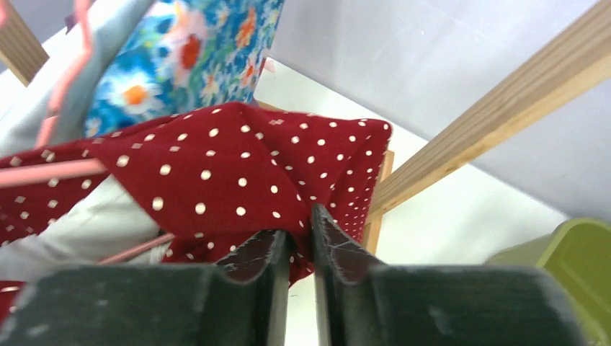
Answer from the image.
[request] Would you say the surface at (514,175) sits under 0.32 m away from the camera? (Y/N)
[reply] N
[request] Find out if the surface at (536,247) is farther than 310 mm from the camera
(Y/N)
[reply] Y
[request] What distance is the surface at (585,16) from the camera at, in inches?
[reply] Close to 7.8 in.
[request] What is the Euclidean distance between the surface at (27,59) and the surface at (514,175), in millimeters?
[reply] Somewhere around 830 mm.
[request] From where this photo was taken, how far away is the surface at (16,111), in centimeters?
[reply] Somewhere near 16.3 cm.
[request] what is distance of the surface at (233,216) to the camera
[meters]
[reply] I'd say 0.126 m.
